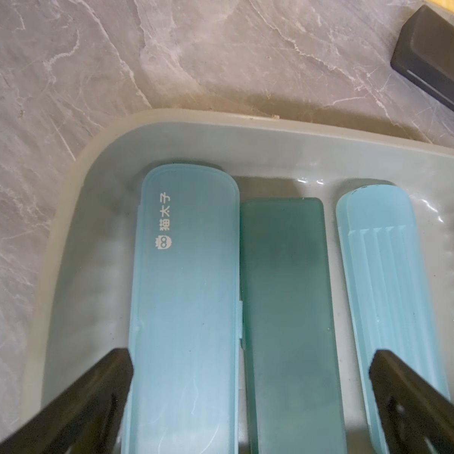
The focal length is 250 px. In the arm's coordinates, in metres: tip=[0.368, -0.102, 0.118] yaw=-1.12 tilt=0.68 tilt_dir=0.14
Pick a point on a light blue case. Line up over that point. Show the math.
Light blue case: pixel (180, 418)
Where the gripper would land: (215, 319)
Offset right in the picture ≈ -0.022 m
Offset up in the picture ≈ -0.058 m
Picture right, in the arm's axes = (cos(yaw), sin(yaw)) = (cos(-1.12), sin(-1.12)) = (0.436, -0.900)
Picture up, in the arm's axes = (-sin(yaw), cos(yaw)) = (0.900, 0.436)
Move = offset right × picture right + offset up × picture up = -0.022 × (0.436, -0.900) + (-0.058) × (0.900, 0.436) = (-0.062, -0.005) m
Target = tip + move = (0.368, -0.102) + (-0.062, -0.005) = (0.306, -0.107) m
Length of the move = √((-0.062)² + (-0.005)²) = 0.062 m
Lined up to begin with (within 0.02 m)? 0.062 ≥ 0.02, so no
